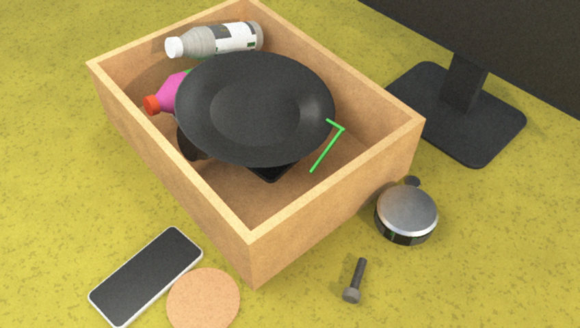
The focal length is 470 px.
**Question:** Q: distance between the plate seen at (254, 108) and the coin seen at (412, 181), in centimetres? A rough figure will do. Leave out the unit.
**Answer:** 26

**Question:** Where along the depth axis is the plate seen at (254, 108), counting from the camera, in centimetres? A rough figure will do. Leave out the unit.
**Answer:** 69

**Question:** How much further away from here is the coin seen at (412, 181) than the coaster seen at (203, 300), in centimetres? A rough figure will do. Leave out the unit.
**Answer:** 13

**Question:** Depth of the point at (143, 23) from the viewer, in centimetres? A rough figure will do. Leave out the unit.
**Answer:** 97

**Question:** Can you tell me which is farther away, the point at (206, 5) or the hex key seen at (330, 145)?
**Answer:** point at (206, 5)

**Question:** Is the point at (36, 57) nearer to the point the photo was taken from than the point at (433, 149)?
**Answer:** No.

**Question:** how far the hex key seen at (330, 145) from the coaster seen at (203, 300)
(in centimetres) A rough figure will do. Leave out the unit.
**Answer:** 26

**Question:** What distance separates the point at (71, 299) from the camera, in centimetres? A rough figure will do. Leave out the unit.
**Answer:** 60

